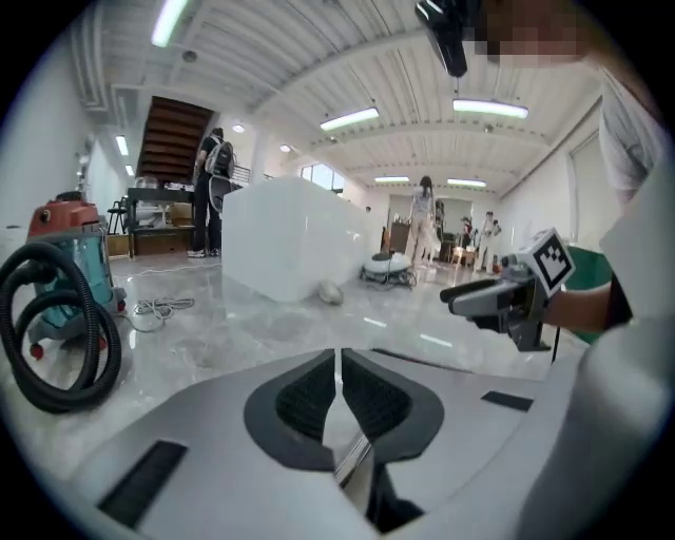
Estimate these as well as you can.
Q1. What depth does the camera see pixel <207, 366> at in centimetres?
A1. 29.4 cm

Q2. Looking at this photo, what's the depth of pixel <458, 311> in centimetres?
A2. 16.7 cm

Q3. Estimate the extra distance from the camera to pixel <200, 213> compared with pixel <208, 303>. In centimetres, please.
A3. 86.2 cm

